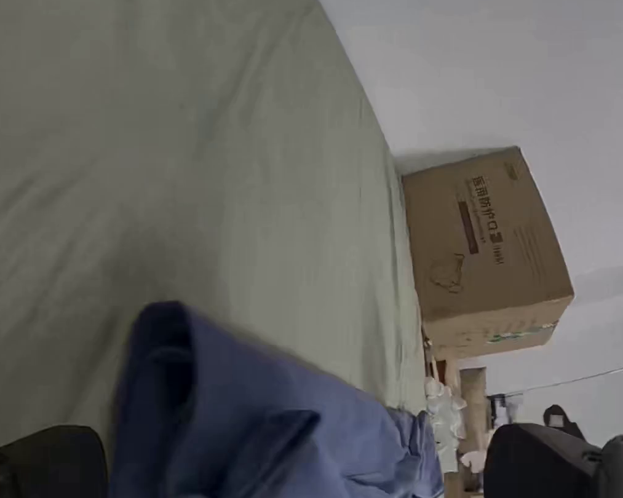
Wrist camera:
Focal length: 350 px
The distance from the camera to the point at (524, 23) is 74.6 cm.
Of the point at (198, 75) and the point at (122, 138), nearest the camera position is the point at (122, 138).
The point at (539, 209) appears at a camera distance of 101.3 cm.
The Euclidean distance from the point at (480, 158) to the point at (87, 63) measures 134.0 cm.
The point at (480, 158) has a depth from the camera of 121.3 cm.
